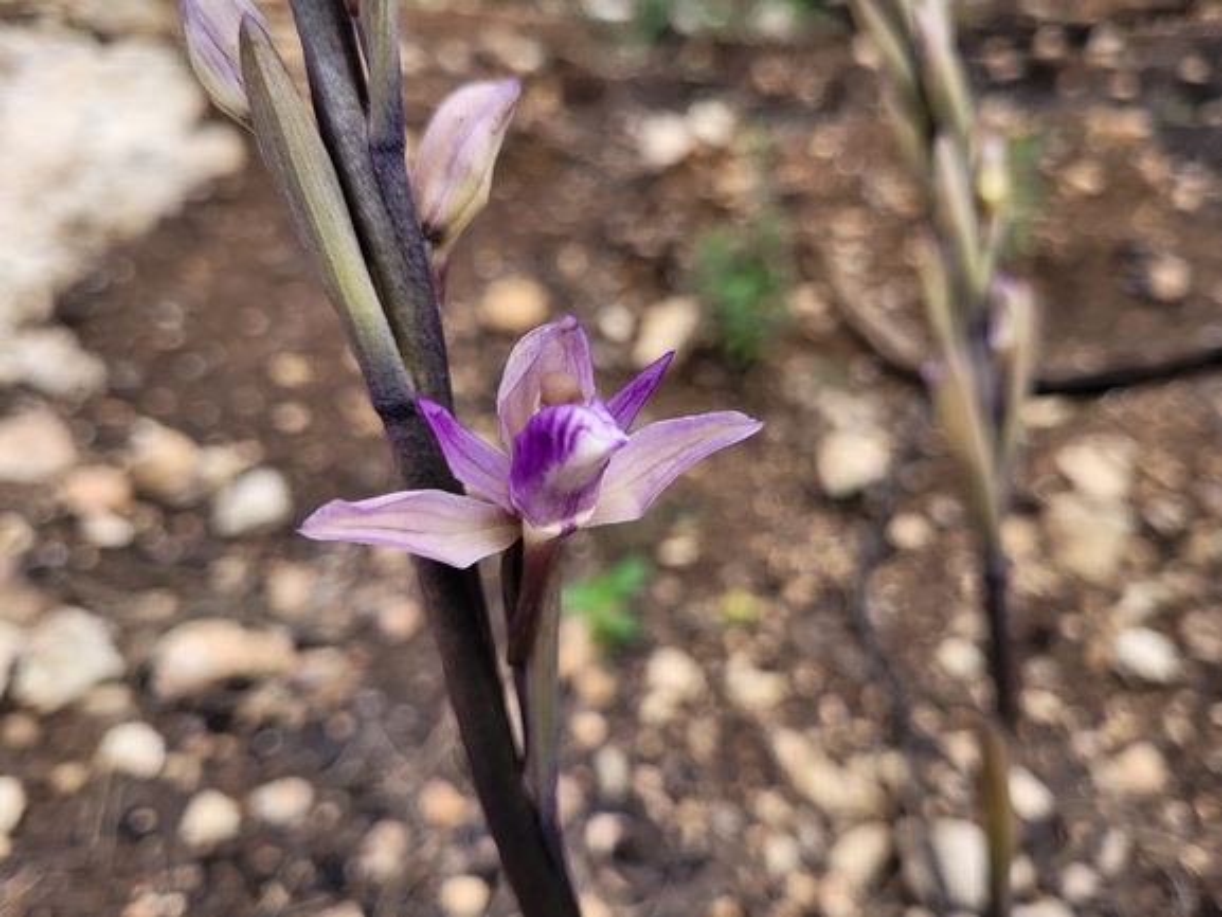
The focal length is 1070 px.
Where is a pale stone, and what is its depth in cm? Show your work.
Pixel: (217, 657)
Endpoints: (151, 666), (293, 649)
Span in the image = sqrt((293 - 151)^2 + (666 - 649)^2) = 143 px
Physical span ≈ 2.8 cm
Distance = focal length * physical span / span in the image = 1070 * 2.8 / 143 = 21.0 cm
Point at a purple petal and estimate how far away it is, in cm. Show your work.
Pixel: (418, 526)
Endpoints: (301, 524), (519, 532)
Span in the image = sqrt((519 - 301)^2 + (532 - 524)^2) = 218 px
Physical span ≈ 2.1 cm
Distance = focal length * physical span / span in the image = 1070 * 2.1 / 218 = 10.3 cm
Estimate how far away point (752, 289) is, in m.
0.298
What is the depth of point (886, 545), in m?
0.258
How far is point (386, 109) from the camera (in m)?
0.104
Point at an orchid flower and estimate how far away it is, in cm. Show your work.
Pixel: (538, 502)
Endpoints: (551, 846), (585, 337)
Span in the image = sqrt((585 - 551)^2 + (846 - 337)^2) = 510 px
Physical span ≈ 5.0 cm
Distance = focal length * physical span / span in the image = 1070 * 5.0 / 510 = 10.5 cm
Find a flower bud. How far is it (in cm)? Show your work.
Pixel: (460, 157)
Endpoints: (428, 240), (490, 83)
Span in the image = sqrt((490 - 428)^2 + (240 - 83)^2) = 169 px
Physical span ≈ 1.7 cm
Distance = focal length * physical span / span in the image = 1070 * 1.7 / 169 = 10.8 cm
